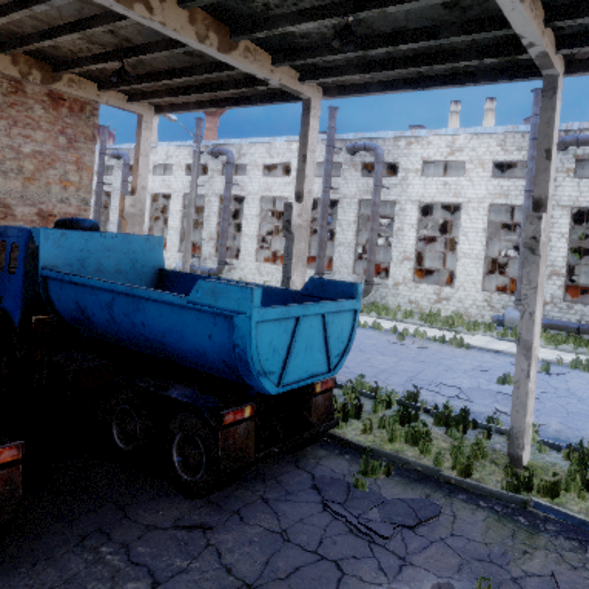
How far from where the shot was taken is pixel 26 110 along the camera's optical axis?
48.8ft

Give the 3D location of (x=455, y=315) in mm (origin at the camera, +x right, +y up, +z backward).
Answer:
(9376, -1110, -27567)

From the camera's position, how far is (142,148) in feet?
55.3

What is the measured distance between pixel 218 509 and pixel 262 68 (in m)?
8.71

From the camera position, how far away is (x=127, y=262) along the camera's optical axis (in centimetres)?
1195

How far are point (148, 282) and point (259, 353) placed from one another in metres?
5.98

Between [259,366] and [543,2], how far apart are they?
724cm

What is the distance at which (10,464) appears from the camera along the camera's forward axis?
20.5ft

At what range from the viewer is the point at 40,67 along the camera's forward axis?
46.5 feet

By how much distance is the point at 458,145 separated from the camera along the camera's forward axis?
91.3ft

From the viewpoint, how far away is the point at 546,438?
423 inches

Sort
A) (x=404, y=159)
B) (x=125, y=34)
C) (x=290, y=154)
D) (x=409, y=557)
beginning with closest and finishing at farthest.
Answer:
(x=409, y=557), (x=125, y=34), (x=404, y=159), (x=290, y=154)

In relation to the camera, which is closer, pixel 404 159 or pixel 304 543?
pixel 304 543

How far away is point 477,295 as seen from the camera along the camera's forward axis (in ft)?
90.7

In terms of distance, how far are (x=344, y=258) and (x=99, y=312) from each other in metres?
25.0

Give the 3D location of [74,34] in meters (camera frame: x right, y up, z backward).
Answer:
(-4.80, 5.84, -11.29)

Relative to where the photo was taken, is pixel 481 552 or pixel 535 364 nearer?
pixel 481 552

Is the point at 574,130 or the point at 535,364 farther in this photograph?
the point at 574,130

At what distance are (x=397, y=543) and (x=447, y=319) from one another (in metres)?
20.1

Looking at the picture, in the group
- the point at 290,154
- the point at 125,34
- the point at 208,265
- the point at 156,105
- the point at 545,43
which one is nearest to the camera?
the point at 545,43

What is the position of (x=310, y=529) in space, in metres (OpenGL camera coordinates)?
(0.30, -3.21, -7.27)

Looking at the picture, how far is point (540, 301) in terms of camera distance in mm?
9042

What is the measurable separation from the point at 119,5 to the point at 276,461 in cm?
827
